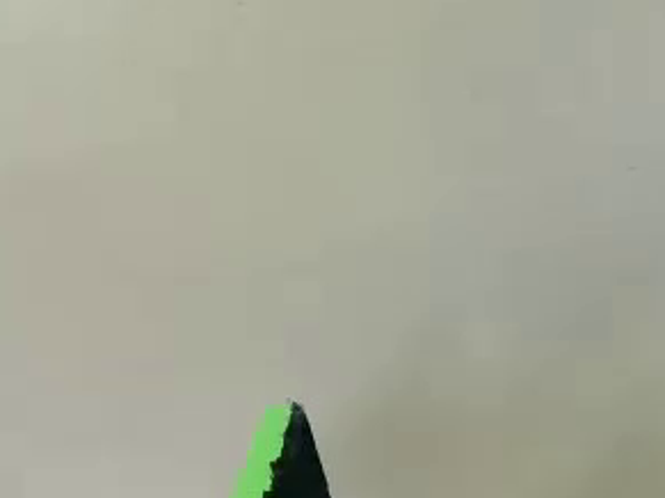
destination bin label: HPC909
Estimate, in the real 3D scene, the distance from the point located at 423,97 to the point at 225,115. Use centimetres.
Roughly 6.9 centimetres.
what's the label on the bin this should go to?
HPC909
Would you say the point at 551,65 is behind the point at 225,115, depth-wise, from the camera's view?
No.
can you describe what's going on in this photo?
it's mostly a plain, blotchy grey-beige surface with nothing clearly sitting on it. at the bottom edge there's a pointed tip that's bright green on one side and black on the other, which may be part of the gripper.
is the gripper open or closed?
can't say for sure, since only one pointed green and black tip shows at the bottom edge.
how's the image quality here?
low, blurry and blocky
